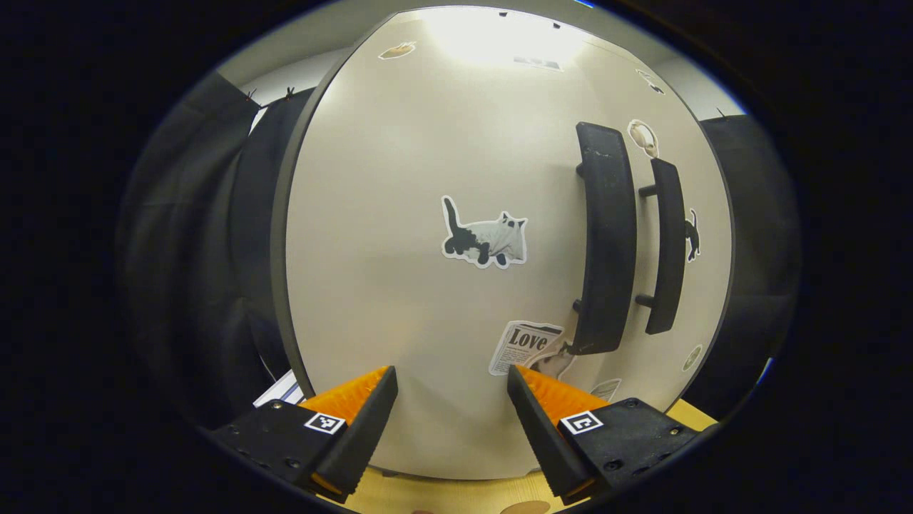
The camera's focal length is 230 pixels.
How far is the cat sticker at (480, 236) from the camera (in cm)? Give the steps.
Real size ≈ 5.1 cm
Edge pixels: (446, 227), (526, 249)
Size in pixels = √((526 − 446)² + (249 − 227)²) = 83 px
Depth = focal length × real size ÷ size in pixels = 230 × 5.1 ÷ 83 = 14.1 cm
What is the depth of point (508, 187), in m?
0.132
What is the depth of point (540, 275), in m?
0.135
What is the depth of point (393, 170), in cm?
13.5
